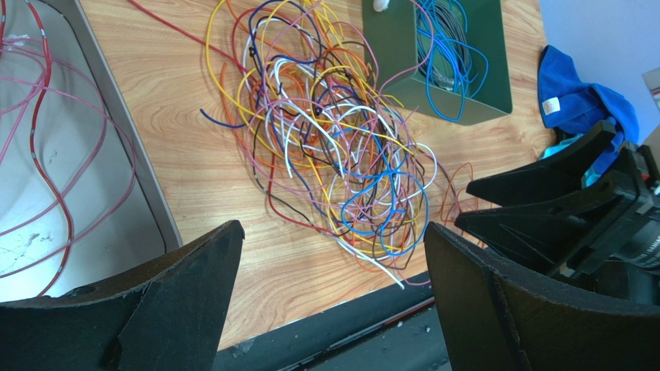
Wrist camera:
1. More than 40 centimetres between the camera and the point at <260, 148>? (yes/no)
No.
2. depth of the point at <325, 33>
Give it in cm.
~32.6 centimetres.
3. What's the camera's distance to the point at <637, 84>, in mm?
~628 millimetres.
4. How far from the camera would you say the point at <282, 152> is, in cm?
~27.1 centimetres.
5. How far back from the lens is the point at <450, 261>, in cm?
~11.7 centimetres.
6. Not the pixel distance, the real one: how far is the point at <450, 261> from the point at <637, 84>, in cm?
~77.1 centimetres.
